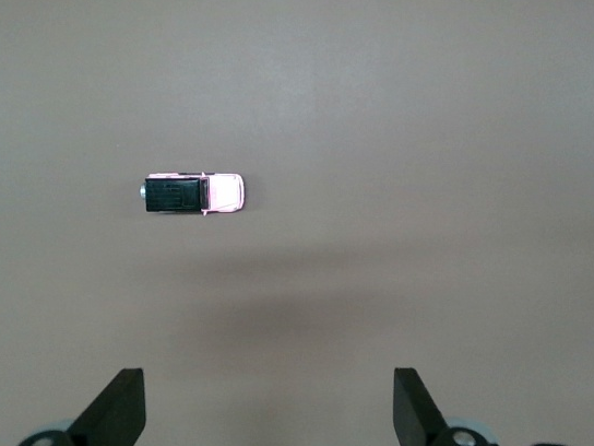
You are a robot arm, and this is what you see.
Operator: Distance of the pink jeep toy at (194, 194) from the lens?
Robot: 55.6 cm
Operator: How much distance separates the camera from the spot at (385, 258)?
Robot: 60.9 cm
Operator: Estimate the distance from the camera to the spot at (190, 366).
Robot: 62.8 cm
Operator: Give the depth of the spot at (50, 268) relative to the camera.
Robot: 60.5 cm
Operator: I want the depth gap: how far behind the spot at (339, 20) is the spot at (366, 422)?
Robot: 8.7 cm
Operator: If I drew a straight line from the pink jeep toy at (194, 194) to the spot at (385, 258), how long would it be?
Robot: 28.2 cm
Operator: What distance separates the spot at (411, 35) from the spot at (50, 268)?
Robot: 59.8 cm
